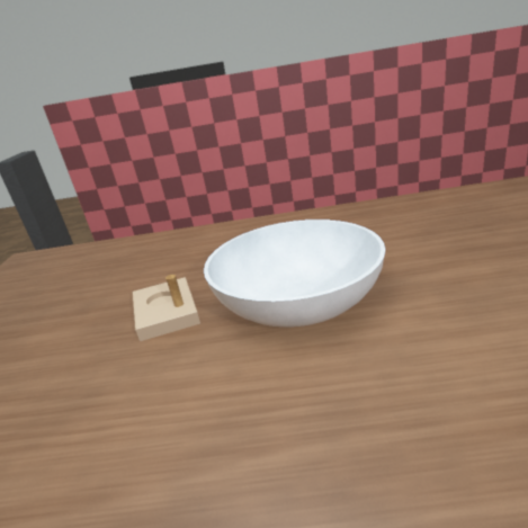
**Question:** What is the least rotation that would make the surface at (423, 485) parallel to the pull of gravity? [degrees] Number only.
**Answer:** 90

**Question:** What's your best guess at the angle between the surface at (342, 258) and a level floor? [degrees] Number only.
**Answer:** 48

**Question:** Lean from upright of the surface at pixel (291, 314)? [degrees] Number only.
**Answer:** 23

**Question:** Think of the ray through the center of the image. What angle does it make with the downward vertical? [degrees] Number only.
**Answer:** 65

